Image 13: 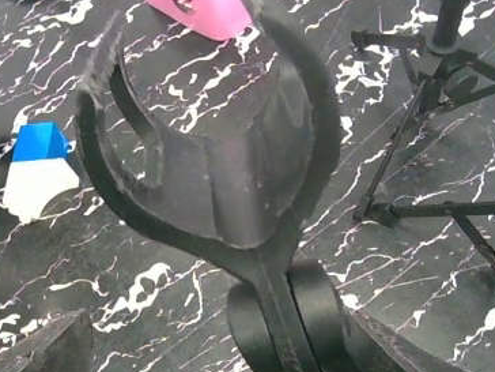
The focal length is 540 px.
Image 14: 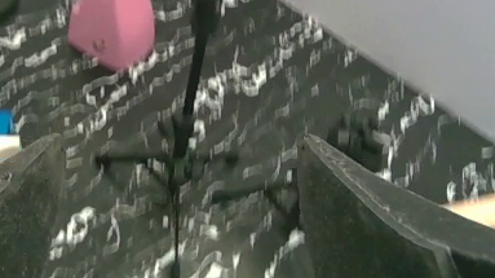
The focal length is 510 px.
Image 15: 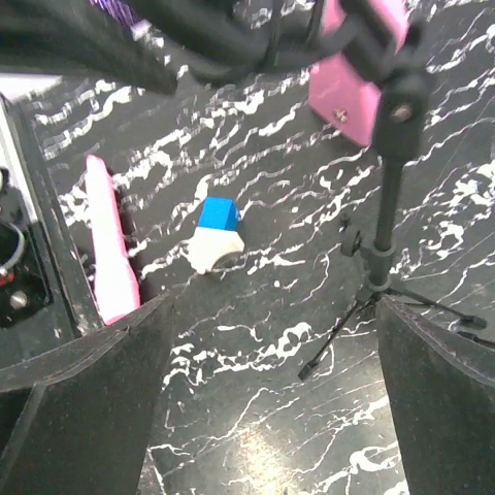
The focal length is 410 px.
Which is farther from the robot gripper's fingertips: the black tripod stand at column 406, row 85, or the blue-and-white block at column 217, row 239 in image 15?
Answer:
the blue-and-white block
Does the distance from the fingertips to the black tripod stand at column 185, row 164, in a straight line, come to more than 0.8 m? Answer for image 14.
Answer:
nope
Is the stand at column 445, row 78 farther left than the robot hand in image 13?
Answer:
nope
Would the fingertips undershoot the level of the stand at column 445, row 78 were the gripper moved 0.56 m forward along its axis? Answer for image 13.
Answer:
nope
